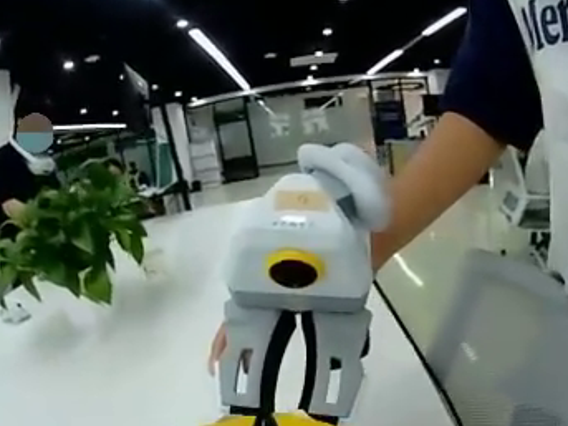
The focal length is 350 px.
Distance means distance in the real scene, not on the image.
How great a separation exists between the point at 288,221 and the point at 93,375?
508mm

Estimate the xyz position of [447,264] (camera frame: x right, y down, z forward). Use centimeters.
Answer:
(131.5, 37.4, 255.8)

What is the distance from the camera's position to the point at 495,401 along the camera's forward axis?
0.291 m

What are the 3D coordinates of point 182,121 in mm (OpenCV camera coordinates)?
(-1651, -1554, 5542)

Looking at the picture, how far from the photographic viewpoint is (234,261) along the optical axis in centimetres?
17.4

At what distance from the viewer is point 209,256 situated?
1.019 metres

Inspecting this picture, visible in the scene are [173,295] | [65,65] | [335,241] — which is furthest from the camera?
[65,65]

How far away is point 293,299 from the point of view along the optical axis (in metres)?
0.183

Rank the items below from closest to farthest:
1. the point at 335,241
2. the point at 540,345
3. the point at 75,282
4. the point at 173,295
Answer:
the point at 335,241, the point at 540,345, the point at 75,282, the point at 173,295

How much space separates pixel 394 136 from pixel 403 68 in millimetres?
1326

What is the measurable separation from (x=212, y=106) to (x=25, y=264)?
544.5 cm

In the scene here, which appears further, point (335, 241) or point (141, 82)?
point (141, 82)

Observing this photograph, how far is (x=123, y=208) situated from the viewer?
2.157 ft

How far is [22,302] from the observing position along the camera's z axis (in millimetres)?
844

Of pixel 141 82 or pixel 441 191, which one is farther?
pixel 141 82

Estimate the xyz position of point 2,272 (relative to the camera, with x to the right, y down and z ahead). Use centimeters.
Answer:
(-53.3, 9.5, 49.9)

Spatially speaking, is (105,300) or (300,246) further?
(105,300)

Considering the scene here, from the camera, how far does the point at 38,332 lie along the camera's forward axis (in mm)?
637

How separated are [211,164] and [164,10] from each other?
2.866 metres

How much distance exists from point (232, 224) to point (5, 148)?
1.117m

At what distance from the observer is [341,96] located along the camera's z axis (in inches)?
228.61

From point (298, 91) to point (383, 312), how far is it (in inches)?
221.84

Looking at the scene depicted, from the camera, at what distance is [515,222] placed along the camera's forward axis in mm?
1924
